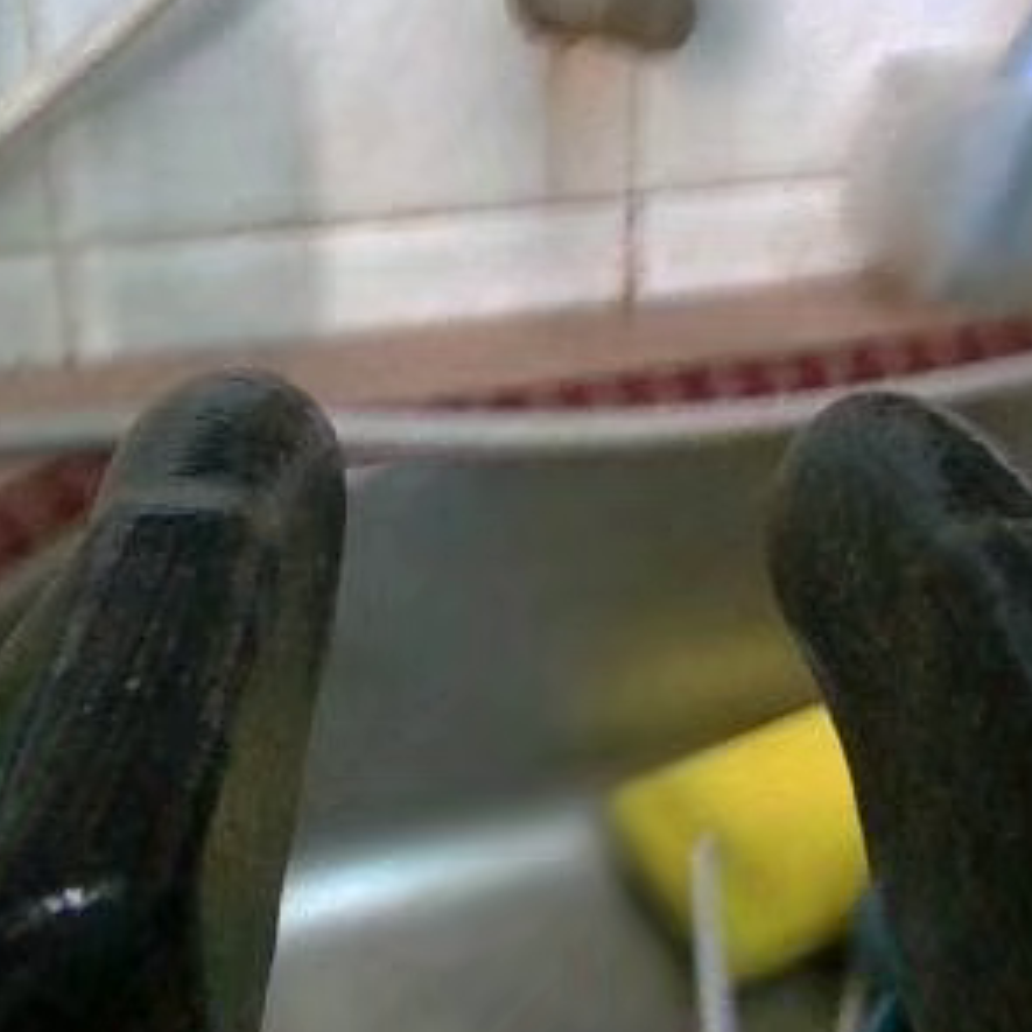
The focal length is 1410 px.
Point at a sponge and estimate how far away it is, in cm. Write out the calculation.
Position in the image: (771, 792)
Opposite edges: (711, 751), (800, 961)
Apparent size = sqrt((800 - 711)^2 + (961 - 751)^2) = 228 px
True size: about 6.8 cm
Depth = focal length * true size / apparent size = 1410 * 6.8 / 228 = 42.1 cm
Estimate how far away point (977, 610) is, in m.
0.076
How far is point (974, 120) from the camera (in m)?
0.442
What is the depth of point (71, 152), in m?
0.420
